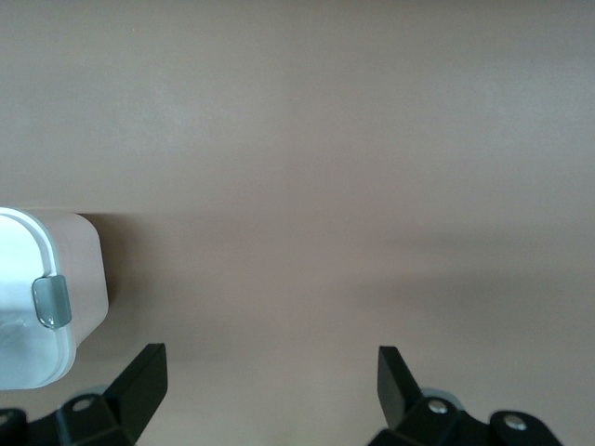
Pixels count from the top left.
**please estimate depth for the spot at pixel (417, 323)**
23.2 in

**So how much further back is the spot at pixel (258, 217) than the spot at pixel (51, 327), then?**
5.1 in

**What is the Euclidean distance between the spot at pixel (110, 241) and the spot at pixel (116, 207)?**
2.3 in

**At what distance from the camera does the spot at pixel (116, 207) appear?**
22.5 in

